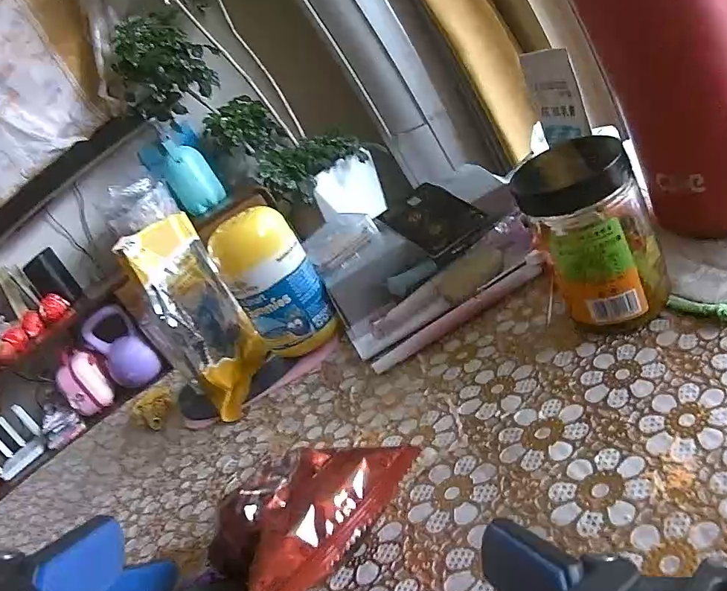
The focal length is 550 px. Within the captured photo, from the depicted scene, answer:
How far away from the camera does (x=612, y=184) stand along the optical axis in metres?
0.23

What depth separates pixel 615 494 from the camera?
0.601ft

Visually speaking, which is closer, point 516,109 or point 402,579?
point 402,579

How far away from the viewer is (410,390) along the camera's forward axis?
0.31m

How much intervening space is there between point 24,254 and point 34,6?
0.87 m

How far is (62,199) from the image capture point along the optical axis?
1661mm

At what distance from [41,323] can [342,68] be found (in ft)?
4.00

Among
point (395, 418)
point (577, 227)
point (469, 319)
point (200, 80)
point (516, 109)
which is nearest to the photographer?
point (577, 227)

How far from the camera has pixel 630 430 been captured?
20.5 cm

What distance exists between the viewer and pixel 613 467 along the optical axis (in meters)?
0.19

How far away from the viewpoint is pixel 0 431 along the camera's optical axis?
1.62 meters

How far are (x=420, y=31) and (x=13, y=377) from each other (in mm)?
1691

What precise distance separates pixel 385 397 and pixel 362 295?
10.4 cm

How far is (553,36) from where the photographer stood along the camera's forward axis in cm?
121.8

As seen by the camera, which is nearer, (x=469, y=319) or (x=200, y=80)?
(x=469, y=319)

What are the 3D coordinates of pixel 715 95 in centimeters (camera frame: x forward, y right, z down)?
(23.8, 18.6, -11.4)

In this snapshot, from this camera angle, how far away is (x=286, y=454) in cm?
31.5

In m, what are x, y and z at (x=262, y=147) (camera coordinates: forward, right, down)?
(1.595, -0.290, -0.445)

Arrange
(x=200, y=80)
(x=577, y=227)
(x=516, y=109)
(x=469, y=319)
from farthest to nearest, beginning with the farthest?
(x=200, y=80) → (x=516, y=109) → (x=469, y=319) → (x=577, y=227)

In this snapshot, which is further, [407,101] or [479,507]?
[407,101]

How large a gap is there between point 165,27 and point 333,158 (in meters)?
0.63

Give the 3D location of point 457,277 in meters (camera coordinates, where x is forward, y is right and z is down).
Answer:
(0.364, 0.062, -0.013)

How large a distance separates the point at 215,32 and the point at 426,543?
5.287 feet
